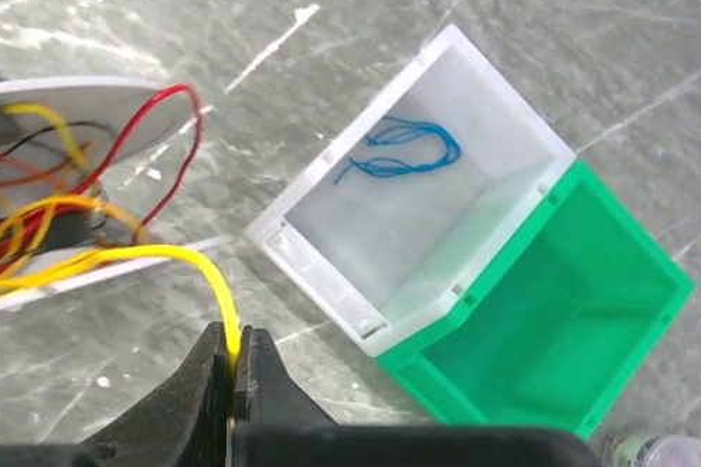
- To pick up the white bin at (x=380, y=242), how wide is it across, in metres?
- Close to 0.120 metres.
